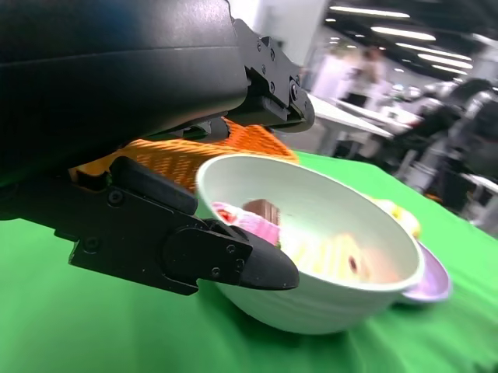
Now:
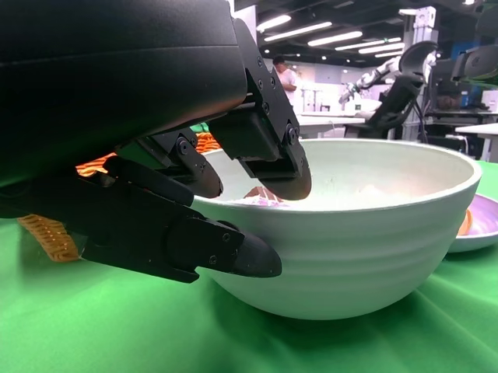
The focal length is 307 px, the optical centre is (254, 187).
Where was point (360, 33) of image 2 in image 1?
[432, 38]
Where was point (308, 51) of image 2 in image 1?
[369, 35]
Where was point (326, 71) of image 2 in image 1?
[378, 64]
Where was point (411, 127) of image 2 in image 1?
[432, 155]
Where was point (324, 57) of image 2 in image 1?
[381, 48]
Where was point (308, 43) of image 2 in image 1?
[372, 28]
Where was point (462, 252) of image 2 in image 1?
[401, 308]
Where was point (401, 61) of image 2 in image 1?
[450, 90]
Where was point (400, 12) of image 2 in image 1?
[474, 35]
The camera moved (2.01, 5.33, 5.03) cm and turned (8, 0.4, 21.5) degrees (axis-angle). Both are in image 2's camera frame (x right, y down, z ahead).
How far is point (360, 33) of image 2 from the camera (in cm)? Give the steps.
Same point in image 1: (432, 38)
Lens distortion: small
With the camera's turn undone = (432, 38) rotated by (-8, -0.4, -21.5) degrees = (363, 38)
Shift in y = 38 − 33 = 5 px, too small to triangulate
Depth ≈ 493.0 cm
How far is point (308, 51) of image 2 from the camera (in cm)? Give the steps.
Same point in image 1: (369, 35)
Lens distortion: small
With the camera's turn undone = (369, 35) rotated by (-8, -0.4, -21.5) degrees = (308, 56)
Shift in y = 56 − 51 = 5 px, too small to triangulate
Depth ≈ 520.5 cm
